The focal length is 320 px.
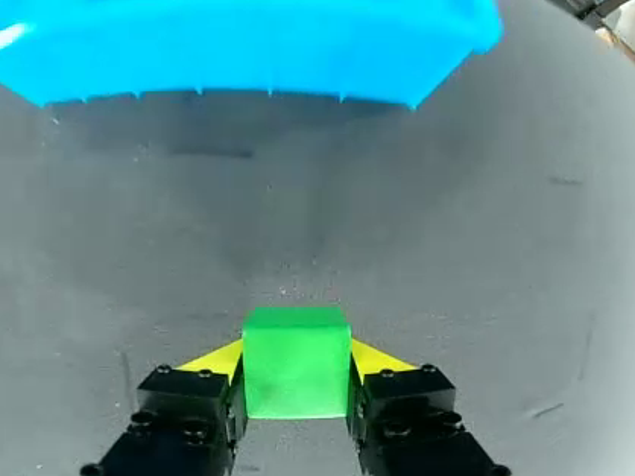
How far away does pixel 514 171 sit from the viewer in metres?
0.16

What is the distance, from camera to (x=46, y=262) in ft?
0.40

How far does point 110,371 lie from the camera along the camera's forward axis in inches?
4.99

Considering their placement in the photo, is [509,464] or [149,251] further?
[509,464]

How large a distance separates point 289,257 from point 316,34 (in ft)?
0.30

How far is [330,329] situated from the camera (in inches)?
3.83

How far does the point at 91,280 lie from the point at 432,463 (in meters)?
0.15

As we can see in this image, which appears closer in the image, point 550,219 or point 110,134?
point 110,134

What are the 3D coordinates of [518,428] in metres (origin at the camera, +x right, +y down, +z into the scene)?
(0.133, 0.126, 0.153)

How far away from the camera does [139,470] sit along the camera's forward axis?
0.05 meters

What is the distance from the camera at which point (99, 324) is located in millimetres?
127

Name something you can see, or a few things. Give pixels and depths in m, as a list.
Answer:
- blue box (224,55): 0.104 m
- green cube (295,364): 0.095 m

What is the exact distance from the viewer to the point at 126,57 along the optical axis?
0.10 metres

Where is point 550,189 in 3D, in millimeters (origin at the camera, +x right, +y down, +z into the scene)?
(145, -29, 159)

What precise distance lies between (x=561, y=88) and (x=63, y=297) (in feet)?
1.12

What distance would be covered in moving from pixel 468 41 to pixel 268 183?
100mm

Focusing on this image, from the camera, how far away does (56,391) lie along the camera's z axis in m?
0.12

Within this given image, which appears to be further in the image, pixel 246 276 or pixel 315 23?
pixel 246 276
